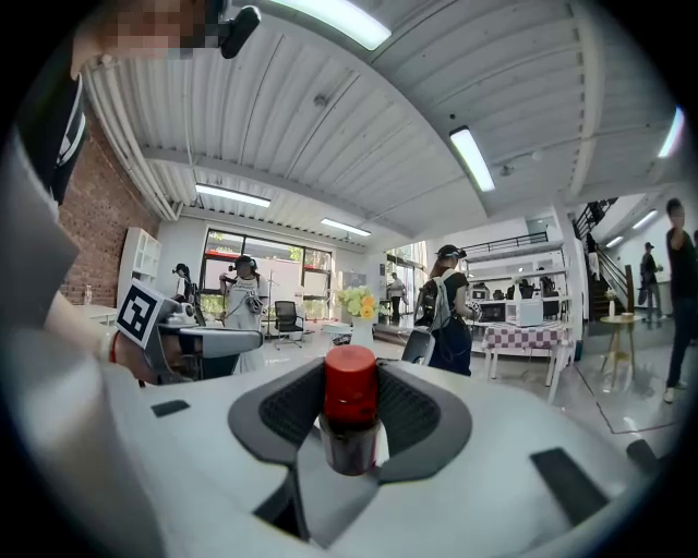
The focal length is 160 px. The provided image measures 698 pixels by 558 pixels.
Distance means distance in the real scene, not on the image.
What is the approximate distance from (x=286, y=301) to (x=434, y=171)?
3824 mm

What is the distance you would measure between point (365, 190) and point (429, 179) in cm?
105.9

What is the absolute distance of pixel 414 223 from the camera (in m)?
3.749

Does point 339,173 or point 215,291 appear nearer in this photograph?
point 339,173

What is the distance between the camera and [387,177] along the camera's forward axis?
2292 millimetres

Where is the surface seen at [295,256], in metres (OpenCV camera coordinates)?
(-1.528, -0.536, 4.502)

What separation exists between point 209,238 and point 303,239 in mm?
2456

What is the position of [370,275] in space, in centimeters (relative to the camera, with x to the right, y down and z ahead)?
(67.3, -1.3, 519.3)

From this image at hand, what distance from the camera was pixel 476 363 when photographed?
6.852 ft

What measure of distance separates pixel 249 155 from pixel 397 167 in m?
2.094

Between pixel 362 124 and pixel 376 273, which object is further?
pixel 376 273

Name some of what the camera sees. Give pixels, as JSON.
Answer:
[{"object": "bottle", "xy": [351, 426]}]

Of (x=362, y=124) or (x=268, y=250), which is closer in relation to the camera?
(x=362, y=124)

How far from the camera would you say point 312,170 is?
2.195 metres

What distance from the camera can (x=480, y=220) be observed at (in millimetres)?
2835

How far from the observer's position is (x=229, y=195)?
81.21 inches

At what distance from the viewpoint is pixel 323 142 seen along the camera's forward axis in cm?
168.5

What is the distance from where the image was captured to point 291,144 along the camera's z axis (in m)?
1.681
